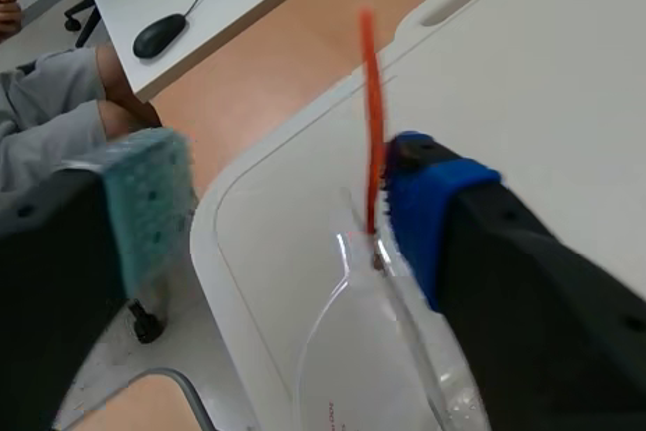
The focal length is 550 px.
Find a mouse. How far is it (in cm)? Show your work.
Pixel: (159, 34)
Opposite edges: (135, 54), (184, 17)
Size in pixels = sqrt((184 - 135)^2 + (54 - 17)^2) = 61 px
True size: about 10.3 cm
Distance = focal length * true size / size in pixels = 550 * 10.3 / 61 = 92.9 cm
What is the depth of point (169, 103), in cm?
83.6
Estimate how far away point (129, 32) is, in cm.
99.4
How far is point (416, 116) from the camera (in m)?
0.354
